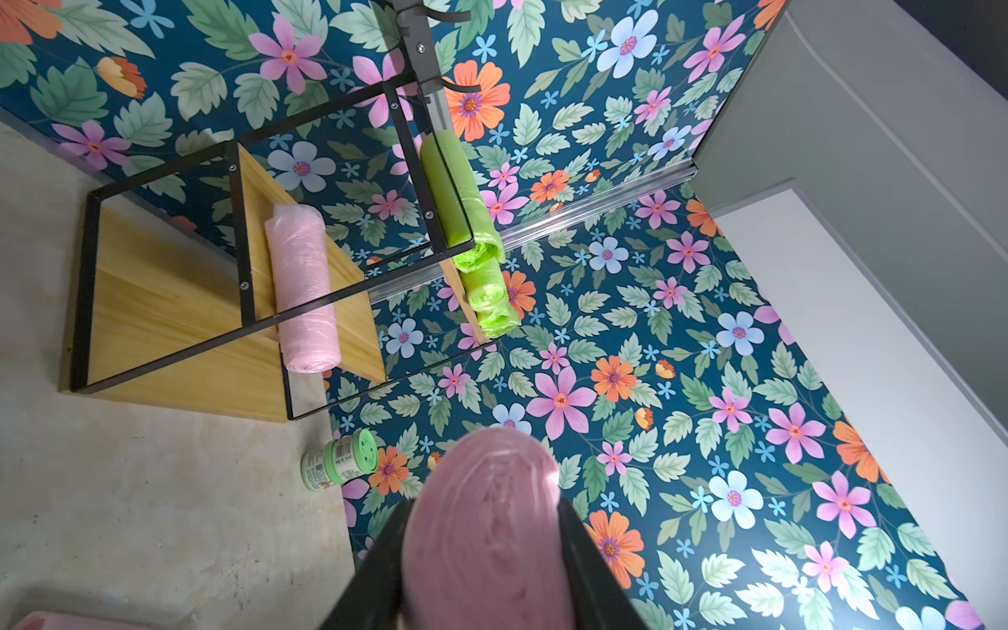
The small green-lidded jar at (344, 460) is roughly 6.5 cm across.
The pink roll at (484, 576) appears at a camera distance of 6.9 cm.
